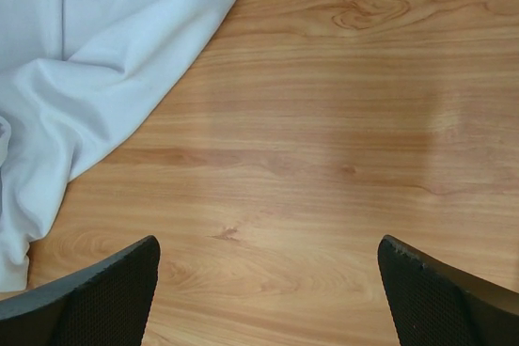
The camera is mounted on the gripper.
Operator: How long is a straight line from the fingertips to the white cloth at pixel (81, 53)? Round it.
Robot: about 0.23 metres
